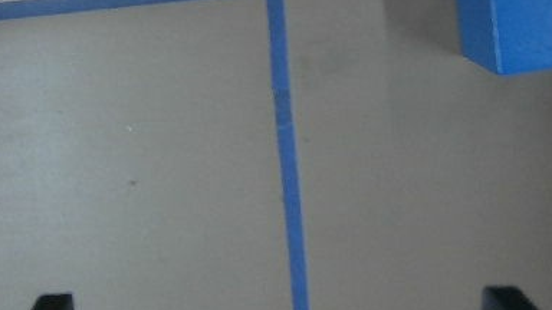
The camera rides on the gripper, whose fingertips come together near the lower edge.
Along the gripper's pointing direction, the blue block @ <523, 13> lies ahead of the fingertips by 18.4 centimeters.
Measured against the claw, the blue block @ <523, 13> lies right.
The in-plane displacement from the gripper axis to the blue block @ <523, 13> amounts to 13.8 centimeters right and 6.4 centimeters up.
